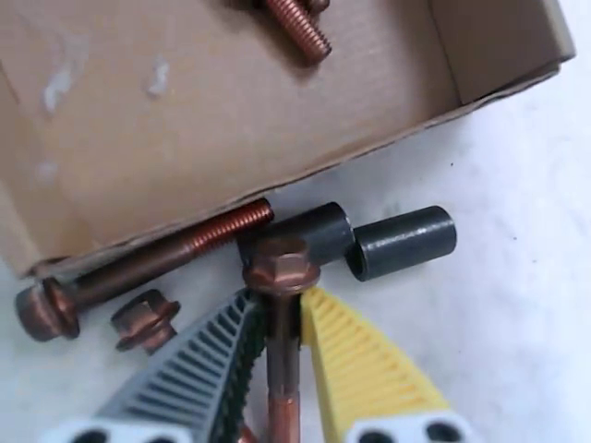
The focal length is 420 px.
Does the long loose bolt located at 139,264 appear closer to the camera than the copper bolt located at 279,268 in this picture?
No
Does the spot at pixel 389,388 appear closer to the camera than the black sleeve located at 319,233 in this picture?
Yes
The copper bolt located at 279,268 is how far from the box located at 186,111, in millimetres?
70
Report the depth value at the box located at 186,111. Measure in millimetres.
147
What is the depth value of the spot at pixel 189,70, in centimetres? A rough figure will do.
15
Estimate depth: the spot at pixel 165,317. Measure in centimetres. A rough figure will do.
13
